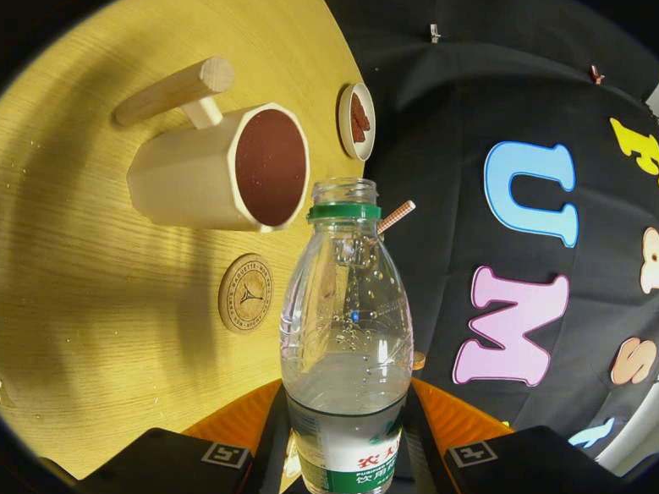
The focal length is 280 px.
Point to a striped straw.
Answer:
(396, 215)

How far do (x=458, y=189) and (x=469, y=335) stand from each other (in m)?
0.428

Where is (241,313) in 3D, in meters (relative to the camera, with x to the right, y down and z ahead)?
(-0.094, 0.078, 0.275)

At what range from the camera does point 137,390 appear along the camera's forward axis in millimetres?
150

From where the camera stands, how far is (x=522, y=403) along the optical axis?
507 mm

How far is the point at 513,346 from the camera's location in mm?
544

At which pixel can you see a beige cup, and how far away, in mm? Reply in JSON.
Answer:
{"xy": [215, 171], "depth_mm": 122}

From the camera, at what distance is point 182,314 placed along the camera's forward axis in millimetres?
212

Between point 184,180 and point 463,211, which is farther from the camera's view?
point 463,211

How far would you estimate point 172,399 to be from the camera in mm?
178

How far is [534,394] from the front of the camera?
1.636 ft

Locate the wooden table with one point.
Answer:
(80,306)

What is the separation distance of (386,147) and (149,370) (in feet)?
2.566

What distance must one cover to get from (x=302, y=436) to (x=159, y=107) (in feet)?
0.666

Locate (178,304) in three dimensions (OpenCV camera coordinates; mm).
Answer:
(-131, 53, 210)

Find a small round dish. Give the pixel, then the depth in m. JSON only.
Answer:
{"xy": [356, 120], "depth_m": 0.556}

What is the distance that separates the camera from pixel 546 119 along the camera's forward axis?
0.566 m

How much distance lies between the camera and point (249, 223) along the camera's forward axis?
146mm

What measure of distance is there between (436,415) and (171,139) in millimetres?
214

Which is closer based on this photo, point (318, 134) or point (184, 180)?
point (184, 180)

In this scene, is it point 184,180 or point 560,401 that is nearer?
point 184,180

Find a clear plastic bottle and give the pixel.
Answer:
(347,348)

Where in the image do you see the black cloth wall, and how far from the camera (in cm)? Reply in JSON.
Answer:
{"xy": [478, 78], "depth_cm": 65.7}
